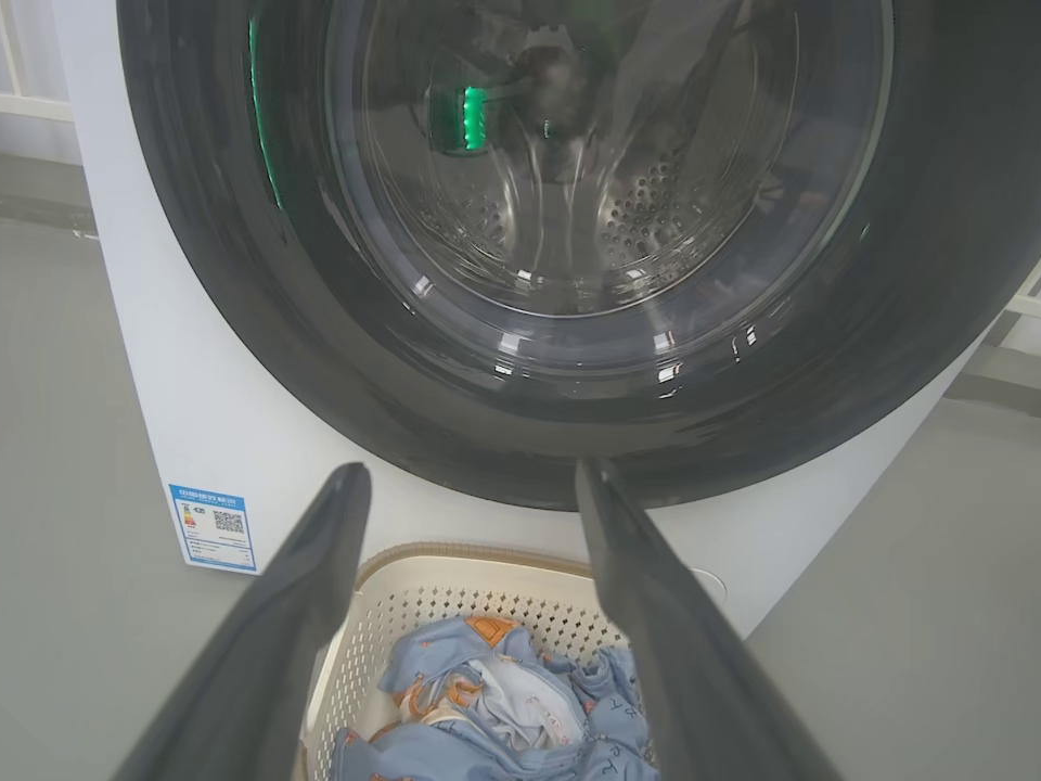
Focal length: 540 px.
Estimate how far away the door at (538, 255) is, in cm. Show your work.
Real size ≈ 44.3 cm
Endpoints: (185, 255), (1038, 255)
Size in pixels = 1038 - 185 = 853 px
Distance = focal length · real size / size in pixels = 540 · 44.3 / 853 = 28.0 cm
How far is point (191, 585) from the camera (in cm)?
52.3
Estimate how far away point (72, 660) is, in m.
0.451
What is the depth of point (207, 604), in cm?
50.8
